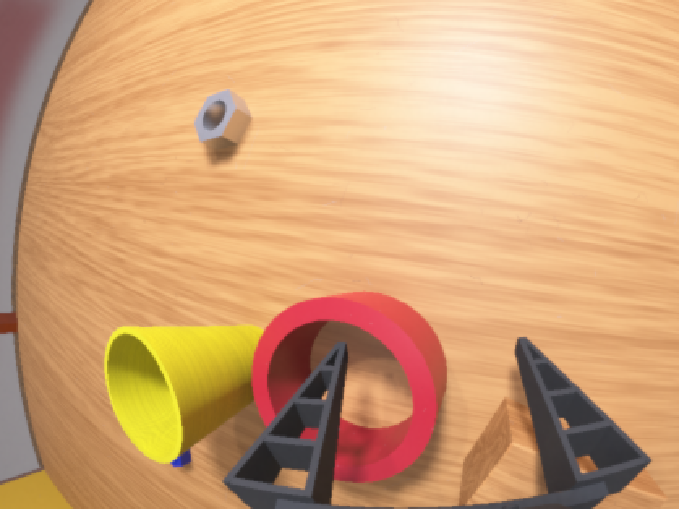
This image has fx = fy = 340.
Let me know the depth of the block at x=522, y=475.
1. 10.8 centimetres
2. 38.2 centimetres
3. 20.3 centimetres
1
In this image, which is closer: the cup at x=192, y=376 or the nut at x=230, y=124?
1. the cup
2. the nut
1
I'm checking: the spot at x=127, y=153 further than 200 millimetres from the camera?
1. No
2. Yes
2
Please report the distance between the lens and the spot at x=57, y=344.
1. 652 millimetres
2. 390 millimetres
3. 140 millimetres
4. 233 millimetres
2
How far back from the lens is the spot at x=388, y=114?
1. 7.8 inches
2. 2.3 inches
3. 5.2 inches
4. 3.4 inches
1
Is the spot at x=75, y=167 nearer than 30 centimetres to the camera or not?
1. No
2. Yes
1
